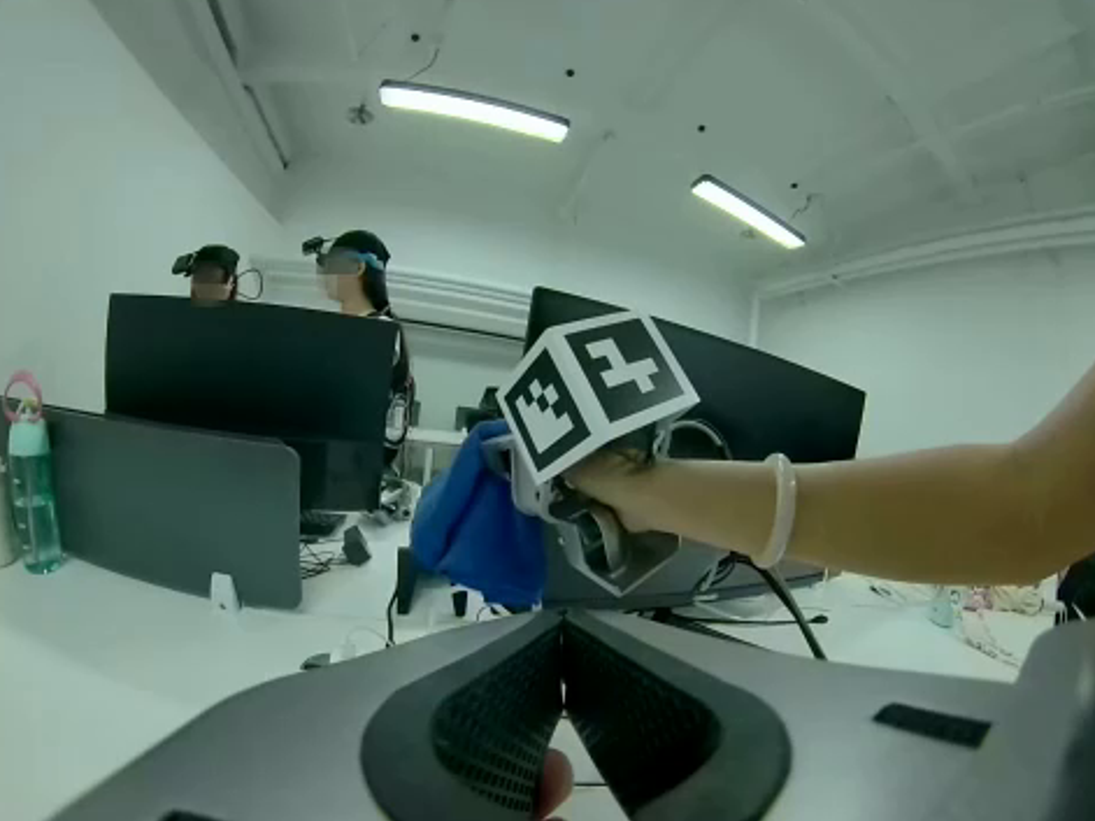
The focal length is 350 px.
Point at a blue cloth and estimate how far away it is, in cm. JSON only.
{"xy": [473, 538], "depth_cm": 28.2}
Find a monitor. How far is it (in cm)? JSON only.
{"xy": [301, 375], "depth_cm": 53.0}
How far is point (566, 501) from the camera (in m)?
0.228
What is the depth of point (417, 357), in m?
3.256
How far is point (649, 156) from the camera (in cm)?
241.1
